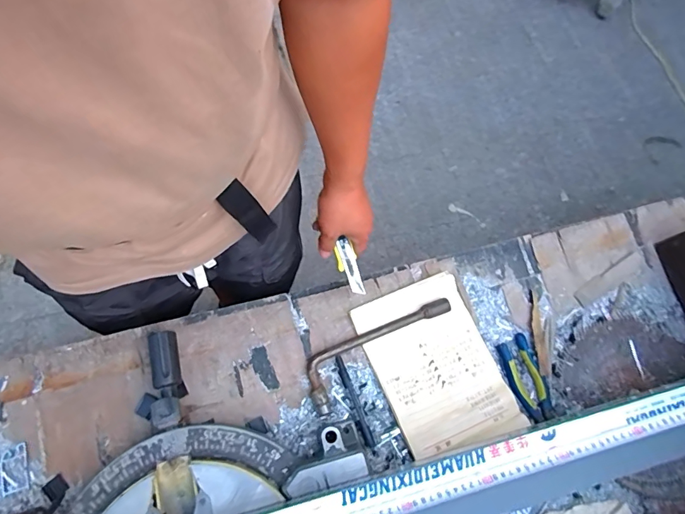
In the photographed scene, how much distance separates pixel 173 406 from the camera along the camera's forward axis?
0.552 metres

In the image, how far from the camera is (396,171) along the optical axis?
1569mm

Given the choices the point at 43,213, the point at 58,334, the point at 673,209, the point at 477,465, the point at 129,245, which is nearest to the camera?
the point at 43,213

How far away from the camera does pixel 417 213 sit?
5.029 feet

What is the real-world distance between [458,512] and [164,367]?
1.341 feet

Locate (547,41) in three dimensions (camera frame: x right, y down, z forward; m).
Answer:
(0.818, -0.865, 1.799)

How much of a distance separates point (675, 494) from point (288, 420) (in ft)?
1.914

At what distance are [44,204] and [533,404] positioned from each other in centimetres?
68.6

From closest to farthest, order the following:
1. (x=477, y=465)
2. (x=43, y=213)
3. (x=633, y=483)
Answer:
(x=43, y=213) → (x=477, y=465) → (x=633, y=483)

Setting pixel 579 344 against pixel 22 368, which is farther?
pixel 579 344

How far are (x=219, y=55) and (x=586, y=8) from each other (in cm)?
213.7

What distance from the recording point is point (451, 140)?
162.9cm

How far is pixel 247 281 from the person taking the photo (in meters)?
0.722

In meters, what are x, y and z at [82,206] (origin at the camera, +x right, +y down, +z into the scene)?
(-0.177, -0.034, 0.282)

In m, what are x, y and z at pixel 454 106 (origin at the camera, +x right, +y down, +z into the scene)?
(0.425, -0.579, 1.696)

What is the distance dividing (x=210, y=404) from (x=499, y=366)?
0.441 metres

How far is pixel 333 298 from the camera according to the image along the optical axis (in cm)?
69.1

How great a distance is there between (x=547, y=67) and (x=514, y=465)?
5.417ft

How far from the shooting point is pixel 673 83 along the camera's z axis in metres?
1.752

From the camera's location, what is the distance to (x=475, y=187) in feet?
5.249

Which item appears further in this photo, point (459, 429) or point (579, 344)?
point (579, 344)

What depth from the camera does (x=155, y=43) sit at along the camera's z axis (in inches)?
8.07
